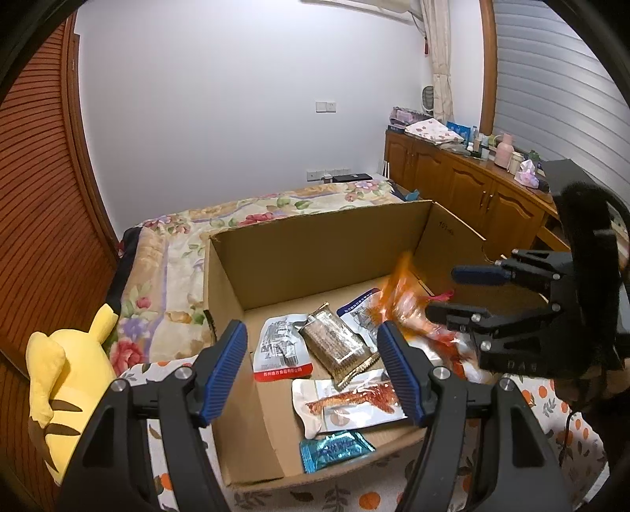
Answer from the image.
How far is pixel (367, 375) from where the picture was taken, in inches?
Looks like 9.1 inches.

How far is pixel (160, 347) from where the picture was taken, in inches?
Looks like 19.0 inches.

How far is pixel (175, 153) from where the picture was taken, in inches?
Looks like 57.9 inches.

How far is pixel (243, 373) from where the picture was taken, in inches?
Looks like 7.9 inches.

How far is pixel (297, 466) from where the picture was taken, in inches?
Looks like 6.5 inches.

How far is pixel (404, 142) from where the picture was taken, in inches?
Looks like 67.7 inches.

